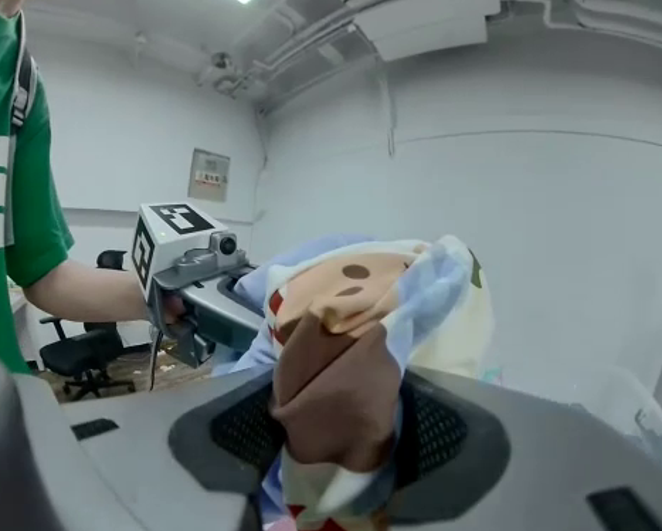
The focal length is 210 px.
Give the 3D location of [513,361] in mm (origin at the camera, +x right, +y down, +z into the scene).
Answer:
(1228, 662, 1109)

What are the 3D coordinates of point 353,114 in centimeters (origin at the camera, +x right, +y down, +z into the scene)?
(20.7, -144.2, 177.4)

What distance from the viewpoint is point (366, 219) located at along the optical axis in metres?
1.760

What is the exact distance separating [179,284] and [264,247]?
8.321 ft

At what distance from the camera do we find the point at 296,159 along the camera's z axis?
2.226 meters

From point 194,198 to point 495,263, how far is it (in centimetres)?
278.7

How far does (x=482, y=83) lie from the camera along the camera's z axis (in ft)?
3.562

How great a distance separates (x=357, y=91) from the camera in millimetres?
1725

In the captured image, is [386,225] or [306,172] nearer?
[386,225]

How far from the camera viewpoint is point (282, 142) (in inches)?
93.18

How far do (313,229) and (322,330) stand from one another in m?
2.066

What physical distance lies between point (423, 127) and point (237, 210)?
85.73 inches

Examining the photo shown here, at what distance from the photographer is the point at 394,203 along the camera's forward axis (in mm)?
1603

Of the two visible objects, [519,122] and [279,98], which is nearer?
[519,122]

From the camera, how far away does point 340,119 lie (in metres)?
1.864

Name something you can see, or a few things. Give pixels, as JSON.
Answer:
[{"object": "brown-and-red printed cloth", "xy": [333, 379]}]

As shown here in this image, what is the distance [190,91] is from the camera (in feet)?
5.576

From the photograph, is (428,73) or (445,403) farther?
(428,73)
